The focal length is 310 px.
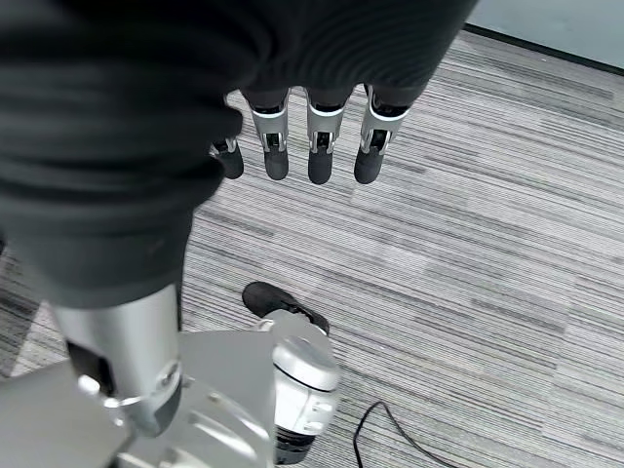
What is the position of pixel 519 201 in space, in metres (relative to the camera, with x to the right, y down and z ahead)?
(0.452, -0.095, 0.635)

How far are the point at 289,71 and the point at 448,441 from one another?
67.7 centimetres

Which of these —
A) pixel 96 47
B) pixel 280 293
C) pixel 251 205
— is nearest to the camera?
pixel 96 47

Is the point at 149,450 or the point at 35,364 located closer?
the point at 149,450

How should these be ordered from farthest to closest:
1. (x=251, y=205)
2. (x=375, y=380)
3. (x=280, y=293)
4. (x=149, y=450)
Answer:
(x=251, y=205)
(x=375, y=380)
(x=280, y=293)
(x=149, y=450)

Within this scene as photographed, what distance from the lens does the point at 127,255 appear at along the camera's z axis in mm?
65

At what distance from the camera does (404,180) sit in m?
0.652

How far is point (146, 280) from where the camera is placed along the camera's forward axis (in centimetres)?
7.2

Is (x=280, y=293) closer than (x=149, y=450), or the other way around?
(x=149, y=450)

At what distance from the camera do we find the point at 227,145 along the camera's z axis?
14.1cm

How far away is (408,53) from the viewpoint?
0.256 feet

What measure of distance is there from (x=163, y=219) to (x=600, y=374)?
2.648ft

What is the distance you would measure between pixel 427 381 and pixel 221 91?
2.104 ft

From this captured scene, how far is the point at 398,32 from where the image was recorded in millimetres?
71

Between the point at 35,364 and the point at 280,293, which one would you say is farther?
the point at 35,364

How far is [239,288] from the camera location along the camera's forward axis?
0.624 m

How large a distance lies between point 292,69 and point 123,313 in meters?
0.071

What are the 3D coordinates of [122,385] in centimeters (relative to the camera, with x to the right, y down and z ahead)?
(-4.3, 3.4, 7.7)

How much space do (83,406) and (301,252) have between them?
0.503m

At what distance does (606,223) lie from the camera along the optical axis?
620 mm

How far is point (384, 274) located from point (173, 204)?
590 millimetres

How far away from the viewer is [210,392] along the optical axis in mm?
202

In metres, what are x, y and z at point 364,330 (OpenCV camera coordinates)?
(0.128, 0.159, 0.599)
